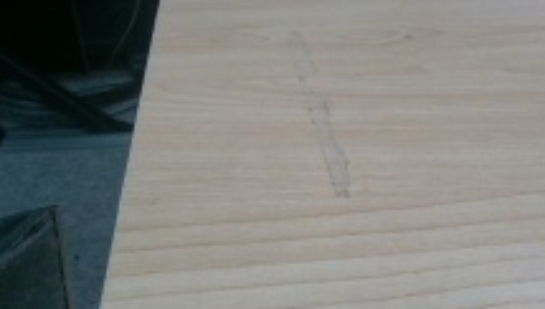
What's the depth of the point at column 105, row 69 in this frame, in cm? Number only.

128.0

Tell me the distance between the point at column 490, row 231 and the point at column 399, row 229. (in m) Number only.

0.031

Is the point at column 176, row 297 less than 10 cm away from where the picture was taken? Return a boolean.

False

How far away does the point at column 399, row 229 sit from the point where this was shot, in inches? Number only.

7.2

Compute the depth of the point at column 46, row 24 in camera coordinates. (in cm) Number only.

122.0

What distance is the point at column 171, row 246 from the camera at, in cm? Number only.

18.0

